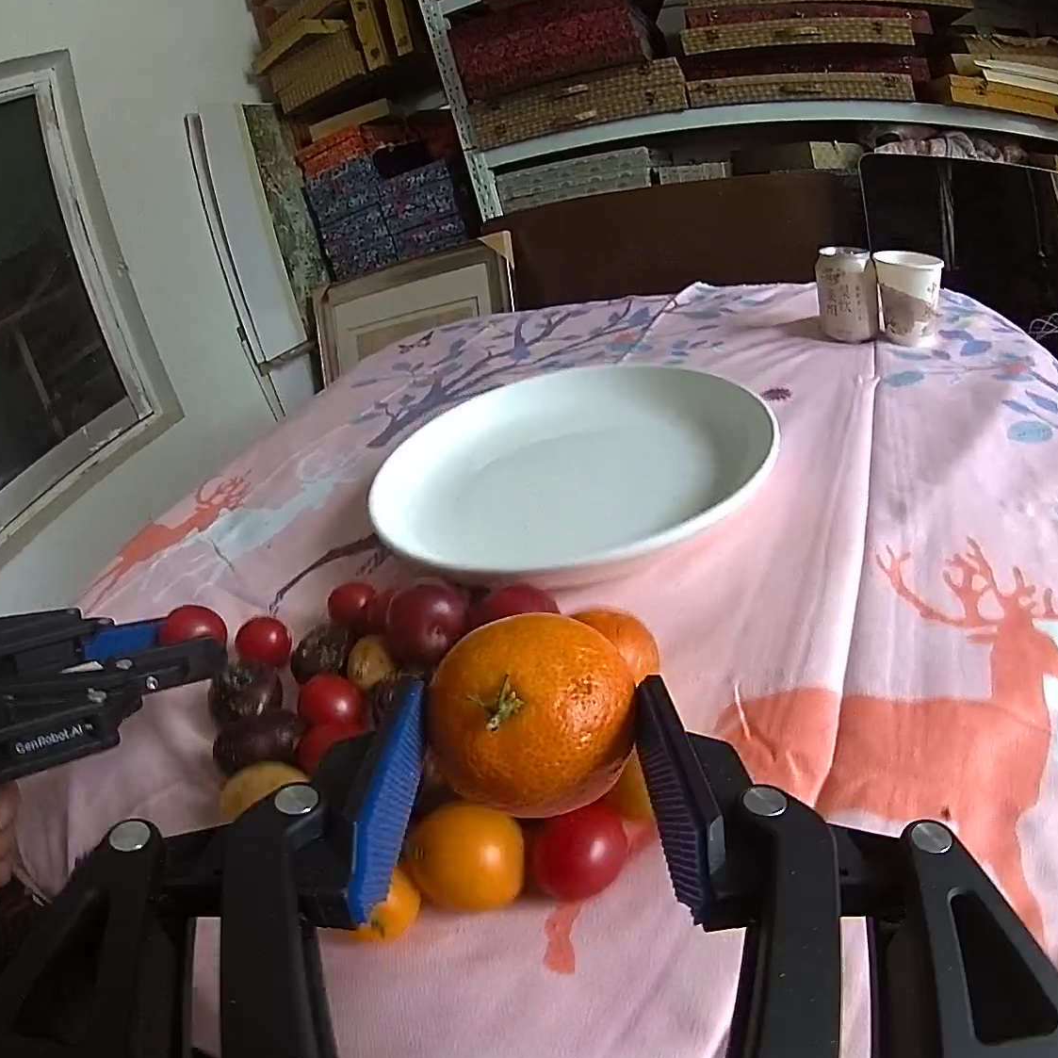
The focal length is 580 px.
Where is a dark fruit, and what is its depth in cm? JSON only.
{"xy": [322, 648], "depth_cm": 26.9}
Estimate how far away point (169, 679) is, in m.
0.192
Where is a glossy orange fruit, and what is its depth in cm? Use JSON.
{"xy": [527, 716], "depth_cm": 10.4}
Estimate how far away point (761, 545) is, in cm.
28.4
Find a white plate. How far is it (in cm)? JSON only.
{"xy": [574, 474], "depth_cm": 38.1}
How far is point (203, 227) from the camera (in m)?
1.239
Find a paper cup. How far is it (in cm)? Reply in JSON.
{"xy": [908, 278], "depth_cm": 41.2}
